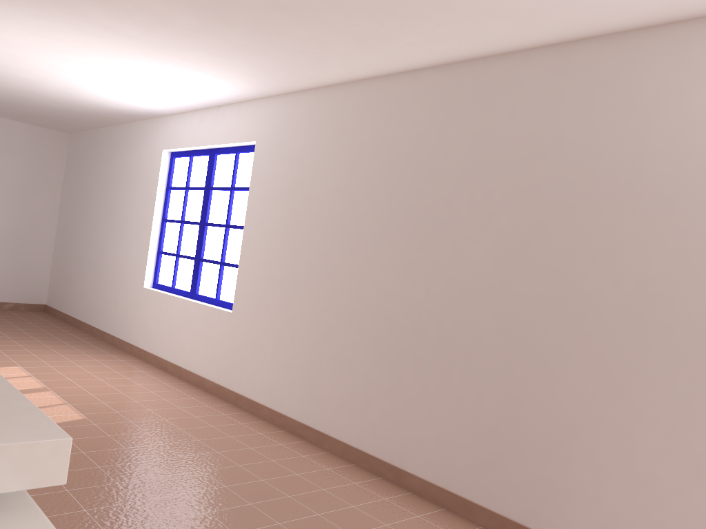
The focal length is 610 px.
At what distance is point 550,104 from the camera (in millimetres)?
3107

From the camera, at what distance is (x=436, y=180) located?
11.8 ft

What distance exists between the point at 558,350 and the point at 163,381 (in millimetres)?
3628

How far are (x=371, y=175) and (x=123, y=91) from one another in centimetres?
281

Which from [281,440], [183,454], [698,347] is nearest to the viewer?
[698,347]

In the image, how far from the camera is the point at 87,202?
7.74 metres

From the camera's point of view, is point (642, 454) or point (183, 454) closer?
point (642, 454)

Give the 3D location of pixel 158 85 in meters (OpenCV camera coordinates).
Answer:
(-1.63, -1.49, 5.11)

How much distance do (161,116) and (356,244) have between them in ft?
11.1

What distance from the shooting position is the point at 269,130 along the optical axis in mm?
4921

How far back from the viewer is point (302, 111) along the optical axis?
15.2 feet

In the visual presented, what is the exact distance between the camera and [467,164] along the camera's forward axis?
3453 mm

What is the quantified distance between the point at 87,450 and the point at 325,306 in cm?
170

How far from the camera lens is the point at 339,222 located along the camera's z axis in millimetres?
4192

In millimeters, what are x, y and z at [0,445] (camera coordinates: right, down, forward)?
(-691, 355, 1198)

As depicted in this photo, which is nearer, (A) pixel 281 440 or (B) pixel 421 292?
(B) pixel 421 292

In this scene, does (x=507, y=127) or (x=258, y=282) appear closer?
(x=507, y=127)

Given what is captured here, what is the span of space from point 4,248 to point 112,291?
7.54ft

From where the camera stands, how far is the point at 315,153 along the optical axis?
447 cm

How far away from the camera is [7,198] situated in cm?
806

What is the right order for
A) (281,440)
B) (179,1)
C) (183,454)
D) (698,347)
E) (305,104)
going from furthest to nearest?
(305,104) > (281,440) > (183,454) > (179,1) > (698,347)

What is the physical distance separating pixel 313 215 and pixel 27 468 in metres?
3.29

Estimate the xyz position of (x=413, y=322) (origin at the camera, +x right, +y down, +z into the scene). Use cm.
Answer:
(36, 35, 362)
